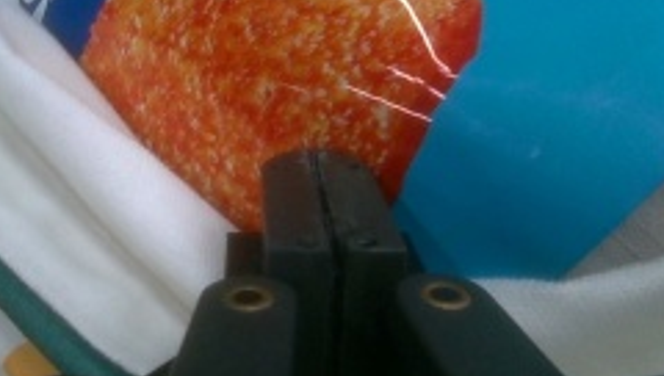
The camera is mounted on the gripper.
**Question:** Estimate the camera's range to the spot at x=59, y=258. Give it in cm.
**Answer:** ~10.5 cm.

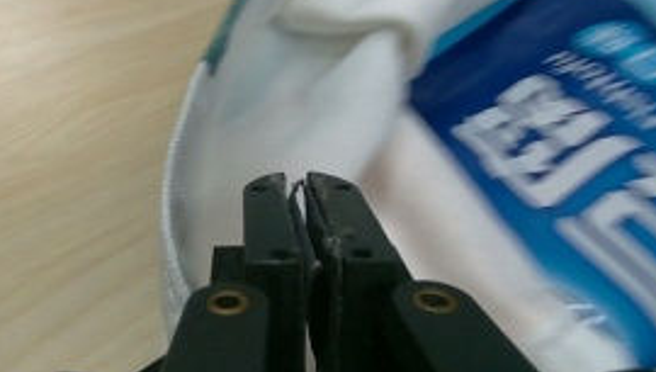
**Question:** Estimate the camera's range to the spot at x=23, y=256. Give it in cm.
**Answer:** ~19.6 cm.

